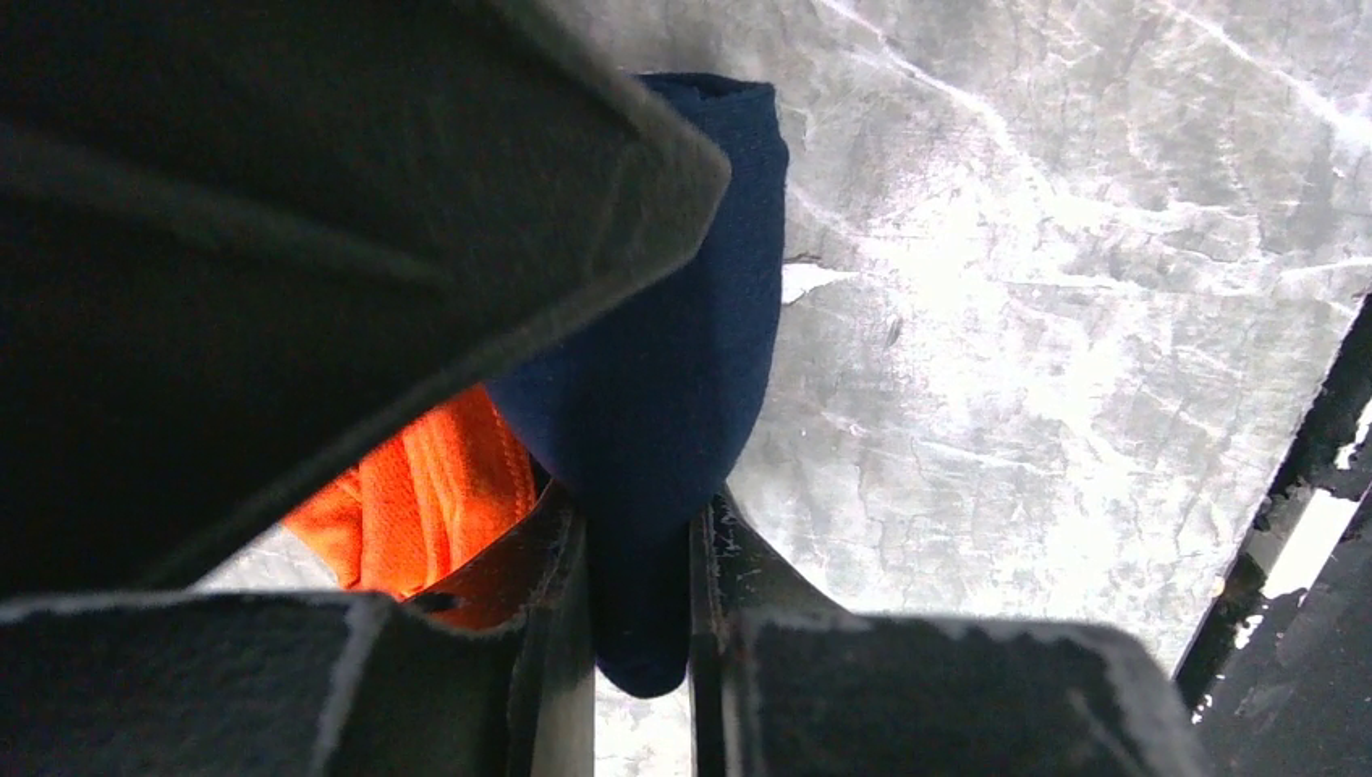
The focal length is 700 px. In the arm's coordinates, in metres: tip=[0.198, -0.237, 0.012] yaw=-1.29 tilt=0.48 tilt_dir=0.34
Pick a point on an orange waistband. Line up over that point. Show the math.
Orange waistband: at (424, 507)
Going straight down, the gripper lands at: (657, 460)
Offset right in the image: about -0.047 m
Offset up in the image: about -0.003 m
Image right, in the arm's axes = (cos(yaw), sin(yaw)) = (cos(-1.29), sin(-1.29)) = (0.277, -0.961)
Image up, in the arm's axes = (-sin(yaw), cos(yaw)) = (0.961, 0.277)
Move = offset right * image right + offset up * image up = -0.047 * (0.277, -0.961) + (-0.003) * (0.961, 0.277) = (-0.016, 0.044) m
New position = tip + move = (0.198, -0.237) + (-0.016, 0.044) = (0.182, -0.193) m
Length of the move = sqrt((-0.016)^2 + 0.044^2) = 0.047 m
Lined up to begin with (within 0.02 m)? 0.047 >= 0.02, so no
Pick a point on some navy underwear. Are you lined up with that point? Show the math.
Navy underwear: at (680, 373)
Going straight down, the gripper lands at: (657, 460)
Offset right in the image: about 0.006 m
Offset up in the image: about 0.038 m
Image right, in the arm's axes = (cos(yaw), sin(yaw)) = (cos(-1.29), sin(-1.29)) = (0.277, -0.961)
Image up, in the arm's axes = (-sin(yaw), cos(yaw)) = (0.961, 0.277)
Move = offset right * image right + offset up * image up = 0.006 * (0.277, -0.961) + 0.038 * (0.961, 0.277) = (0.038, 0.005) m
New position = tip + move = (0.198, -0.237) + (0.038, 0.005) = (0.236, -0.232) m
Length of the move = sqrt(0.038^2 + 0.005^2) = 0.038 m
Lined up (within 0.02 m)? 0.038 >= 0.02, so no
